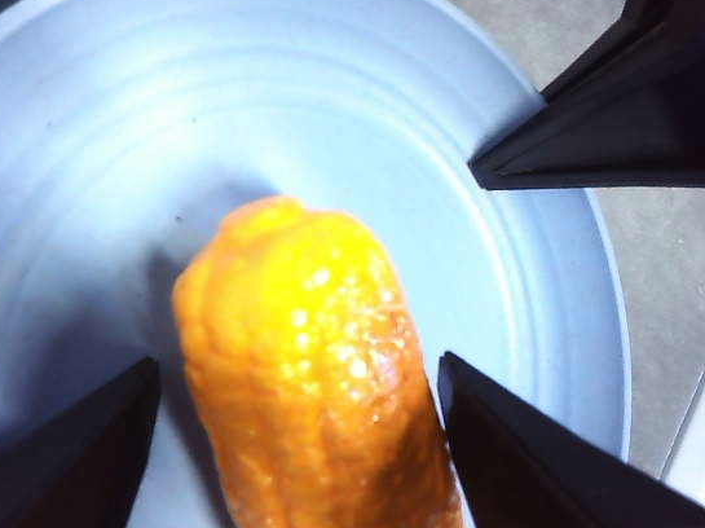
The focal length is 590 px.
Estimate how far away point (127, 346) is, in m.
0.147
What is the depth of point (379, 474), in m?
0.103
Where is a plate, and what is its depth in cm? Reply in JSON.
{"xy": [73, 139], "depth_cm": 13.4}
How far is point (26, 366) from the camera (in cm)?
13.3
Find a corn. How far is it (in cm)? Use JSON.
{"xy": [311, 386], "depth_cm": 10.0}
